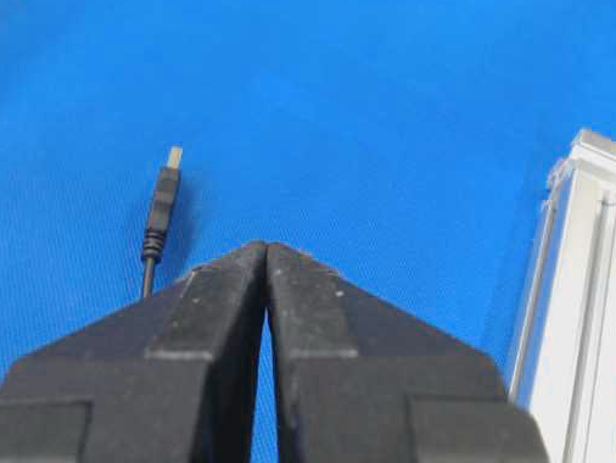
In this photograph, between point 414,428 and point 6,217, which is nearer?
point 414,428

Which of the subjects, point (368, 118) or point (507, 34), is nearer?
point (368, 118)

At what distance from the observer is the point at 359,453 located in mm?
70

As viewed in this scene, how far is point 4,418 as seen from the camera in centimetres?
7.1

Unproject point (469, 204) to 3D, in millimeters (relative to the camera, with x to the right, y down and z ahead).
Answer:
(64, -11, 320)

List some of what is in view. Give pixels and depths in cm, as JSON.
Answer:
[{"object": "plug", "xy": [167, 193], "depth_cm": 27.2}]

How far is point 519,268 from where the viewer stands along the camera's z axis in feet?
0.998

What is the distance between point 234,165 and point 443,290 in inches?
3.59

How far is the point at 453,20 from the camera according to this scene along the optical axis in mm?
401

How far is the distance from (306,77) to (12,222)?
14.4cm

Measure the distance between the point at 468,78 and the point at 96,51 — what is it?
169mm

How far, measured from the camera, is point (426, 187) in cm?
32.0

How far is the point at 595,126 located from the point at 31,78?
0.251 metres

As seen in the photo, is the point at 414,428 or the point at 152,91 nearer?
the point at 414,428

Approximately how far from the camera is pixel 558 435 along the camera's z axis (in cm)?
23.3

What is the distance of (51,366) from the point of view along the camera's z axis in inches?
3.11

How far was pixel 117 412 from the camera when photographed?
0.237 ft

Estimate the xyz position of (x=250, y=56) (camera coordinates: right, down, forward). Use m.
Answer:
(-0.025, -0.076, 0.345)
